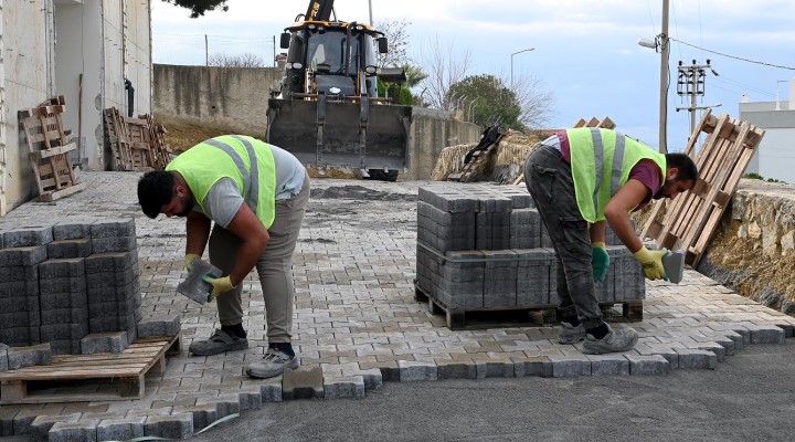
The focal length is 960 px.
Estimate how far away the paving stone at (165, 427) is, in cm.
480.5
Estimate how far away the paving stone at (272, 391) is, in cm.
541.0
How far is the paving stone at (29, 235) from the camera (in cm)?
543.0
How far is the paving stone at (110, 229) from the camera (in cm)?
558.6
